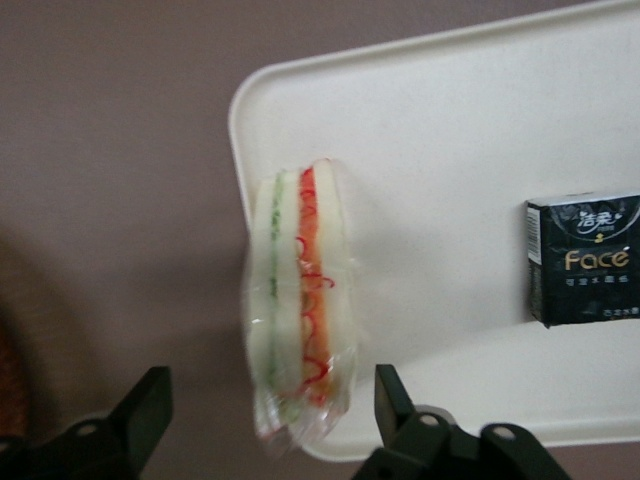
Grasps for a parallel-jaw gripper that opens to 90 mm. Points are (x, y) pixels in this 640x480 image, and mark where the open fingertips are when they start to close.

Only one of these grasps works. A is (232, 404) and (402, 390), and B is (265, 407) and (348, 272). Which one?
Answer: A

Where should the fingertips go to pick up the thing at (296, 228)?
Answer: [[224, 357], [390, 327]]

